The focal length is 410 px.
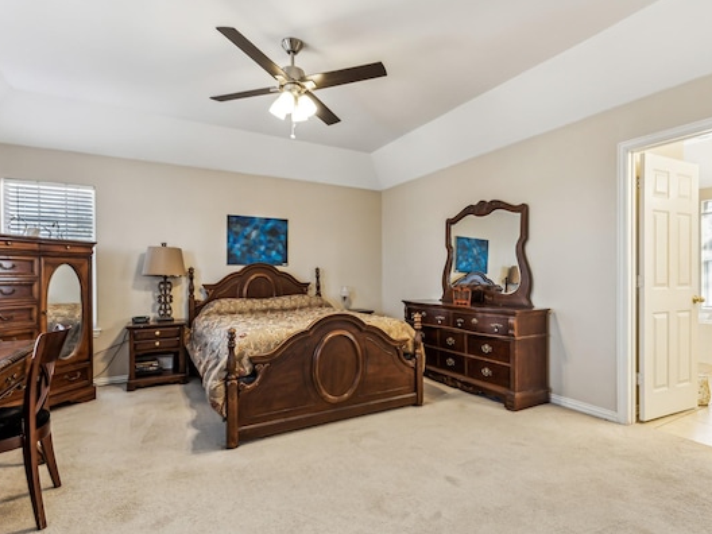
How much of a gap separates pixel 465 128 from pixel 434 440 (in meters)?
3.22

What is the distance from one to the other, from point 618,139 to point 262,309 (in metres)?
4.19

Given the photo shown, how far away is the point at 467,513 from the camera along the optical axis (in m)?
2.09

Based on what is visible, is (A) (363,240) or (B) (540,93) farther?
(A) (363,240)

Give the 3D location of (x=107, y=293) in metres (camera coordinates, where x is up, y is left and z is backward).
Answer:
(-0.31, 2.86, -4.82)

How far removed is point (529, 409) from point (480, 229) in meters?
2.00

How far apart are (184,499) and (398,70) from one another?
350cm

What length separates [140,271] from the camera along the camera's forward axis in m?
4.99

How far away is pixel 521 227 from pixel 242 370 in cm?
300

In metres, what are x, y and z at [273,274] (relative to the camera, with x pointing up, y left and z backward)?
(-0.10, 1.13, -5.66)

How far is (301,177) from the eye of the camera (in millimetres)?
5904

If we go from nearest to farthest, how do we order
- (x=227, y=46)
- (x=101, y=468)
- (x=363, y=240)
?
(x=101, y=468), (x=227, y=46), (x=363, y=240)

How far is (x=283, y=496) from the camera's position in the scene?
2.29 metres

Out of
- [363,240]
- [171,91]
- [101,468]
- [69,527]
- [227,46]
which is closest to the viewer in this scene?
[69,527]

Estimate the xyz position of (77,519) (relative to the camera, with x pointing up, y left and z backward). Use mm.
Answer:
(-1284, 1409, -2115)

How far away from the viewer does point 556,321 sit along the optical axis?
3816 mm

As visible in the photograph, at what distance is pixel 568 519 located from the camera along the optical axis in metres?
2.00

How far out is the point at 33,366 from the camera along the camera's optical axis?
2093 mm

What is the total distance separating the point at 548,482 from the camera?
2370 millimetres

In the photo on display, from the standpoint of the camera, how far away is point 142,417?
143 inches

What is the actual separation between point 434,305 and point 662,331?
83.3 inches

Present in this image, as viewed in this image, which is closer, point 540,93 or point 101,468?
point 101,468
